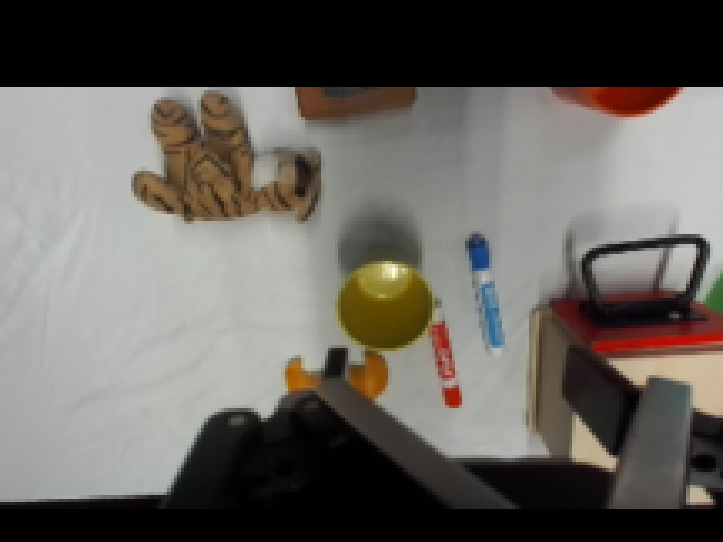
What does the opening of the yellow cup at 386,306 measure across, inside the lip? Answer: approximately 3 inches
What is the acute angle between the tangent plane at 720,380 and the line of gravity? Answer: approximately 87°
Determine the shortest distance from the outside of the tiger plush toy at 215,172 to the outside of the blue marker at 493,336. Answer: approximately 5 inches
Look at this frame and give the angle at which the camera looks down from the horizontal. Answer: approximately 73°
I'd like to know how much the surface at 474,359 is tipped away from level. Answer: approximately 0°
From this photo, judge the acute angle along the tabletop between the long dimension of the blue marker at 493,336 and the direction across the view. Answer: approximately 73°
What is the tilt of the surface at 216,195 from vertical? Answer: approximately 62°
